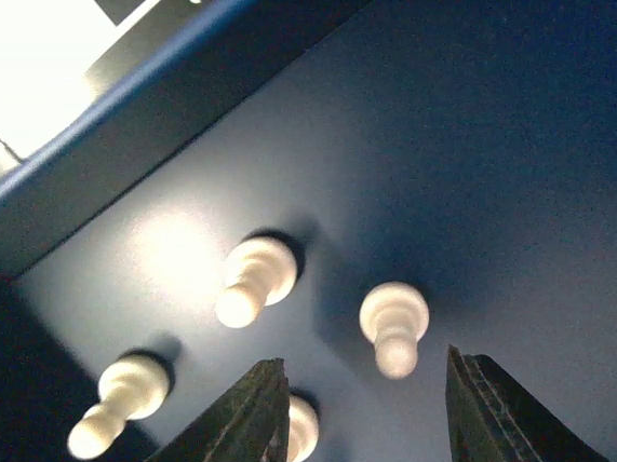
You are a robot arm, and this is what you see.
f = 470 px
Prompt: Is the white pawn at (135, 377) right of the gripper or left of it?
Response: To grasp the white pawn at (135, 377), the jaws have to slide left.

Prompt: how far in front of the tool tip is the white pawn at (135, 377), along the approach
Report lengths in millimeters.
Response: Looking down the gripper's axis, the fingertips are behind the white pawn at (135, 377) by 14 mm.

